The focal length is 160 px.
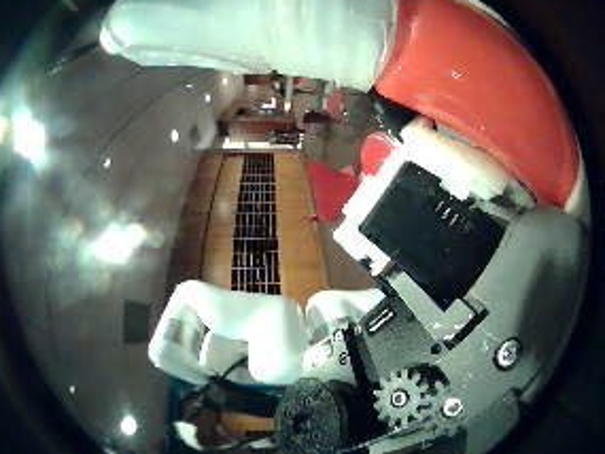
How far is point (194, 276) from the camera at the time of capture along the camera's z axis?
100.89 inches

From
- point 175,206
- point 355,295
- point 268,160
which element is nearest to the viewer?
point 355,295

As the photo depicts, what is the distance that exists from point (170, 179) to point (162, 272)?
1783 mm

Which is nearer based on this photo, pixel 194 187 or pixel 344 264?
pixel 344 264

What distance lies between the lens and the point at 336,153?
242.0cm

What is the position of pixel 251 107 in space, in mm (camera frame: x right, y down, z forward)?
(-1714, -4110, 4613)

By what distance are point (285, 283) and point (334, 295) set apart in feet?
8.871

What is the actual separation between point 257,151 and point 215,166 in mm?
1235

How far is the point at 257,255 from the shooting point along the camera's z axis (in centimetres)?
299.6

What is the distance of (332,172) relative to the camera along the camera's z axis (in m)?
1.155

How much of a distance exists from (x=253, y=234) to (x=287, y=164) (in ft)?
6.859

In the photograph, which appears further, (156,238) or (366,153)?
(156,238)

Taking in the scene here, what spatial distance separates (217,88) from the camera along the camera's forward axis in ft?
11.518

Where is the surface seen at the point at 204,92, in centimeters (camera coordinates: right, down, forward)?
(-250.8, -352.0, 298.0)

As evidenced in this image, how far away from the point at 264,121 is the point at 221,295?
5.300 meters

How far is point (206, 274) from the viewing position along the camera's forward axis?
2647 mm

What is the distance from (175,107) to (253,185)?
8.051 feet

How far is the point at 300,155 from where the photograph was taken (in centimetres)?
429.7

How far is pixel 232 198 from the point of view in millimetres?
3440

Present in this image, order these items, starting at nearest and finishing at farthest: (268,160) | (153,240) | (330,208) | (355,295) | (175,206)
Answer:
(355,295) → (330,208) → (153,240) → (175,206) → (268,160)

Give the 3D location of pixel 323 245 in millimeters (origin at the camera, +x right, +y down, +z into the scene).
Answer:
(414, 351, 3145)

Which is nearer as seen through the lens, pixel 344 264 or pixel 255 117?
pixel 344 264

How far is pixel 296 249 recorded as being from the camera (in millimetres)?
3152
